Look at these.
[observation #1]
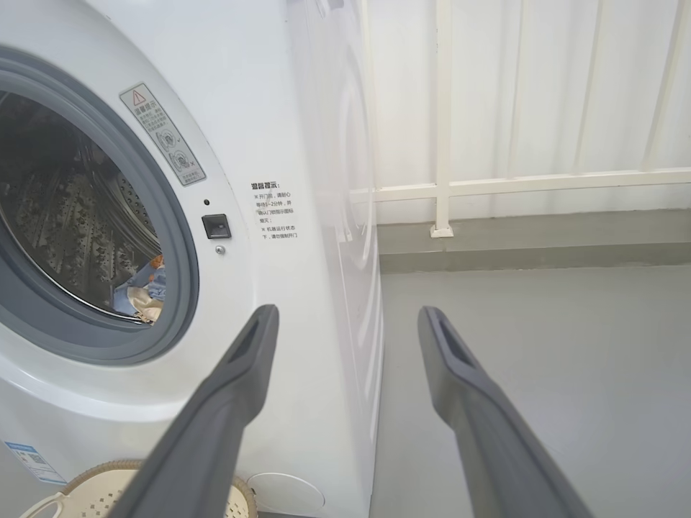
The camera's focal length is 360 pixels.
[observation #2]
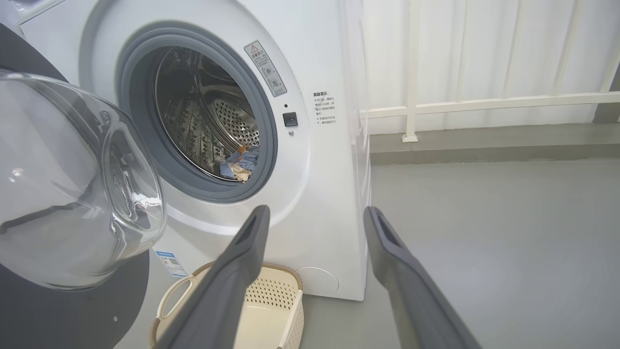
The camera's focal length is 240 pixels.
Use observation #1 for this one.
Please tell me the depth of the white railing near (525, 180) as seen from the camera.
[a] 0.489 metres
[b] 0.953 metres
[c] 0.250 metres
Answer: b
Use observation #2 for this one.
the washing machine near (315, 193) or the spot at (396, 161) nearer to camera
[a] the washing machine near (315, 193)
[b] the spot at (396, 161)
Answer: a
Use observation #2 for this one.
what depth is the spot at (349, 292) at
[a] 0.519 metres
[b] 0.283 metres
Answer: a
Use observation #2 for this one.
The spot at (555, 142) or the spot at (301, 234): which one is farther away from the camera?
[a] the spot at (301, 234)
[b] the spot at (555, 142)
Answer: b
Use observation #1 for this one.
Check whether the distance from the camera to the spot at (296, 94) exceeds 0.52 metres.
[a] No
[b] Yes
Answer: a
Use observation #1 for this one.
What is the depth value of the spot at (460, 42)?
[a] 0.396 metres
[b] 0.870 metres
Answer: b
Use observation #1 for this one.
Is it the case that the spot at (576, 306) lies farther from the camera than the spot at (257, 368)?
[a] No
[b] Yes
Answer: b
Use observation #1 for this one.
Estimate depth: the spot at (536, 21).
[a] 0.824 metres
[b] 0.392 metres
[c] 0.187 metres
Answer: a
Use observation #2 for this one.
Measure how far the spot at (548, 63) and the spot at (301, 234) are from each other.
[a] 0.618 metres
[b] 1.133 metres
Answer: b
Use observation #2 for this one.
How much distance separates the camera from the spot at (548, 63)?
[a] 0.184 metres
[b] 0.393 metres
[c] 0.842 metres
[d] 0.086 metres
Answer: c
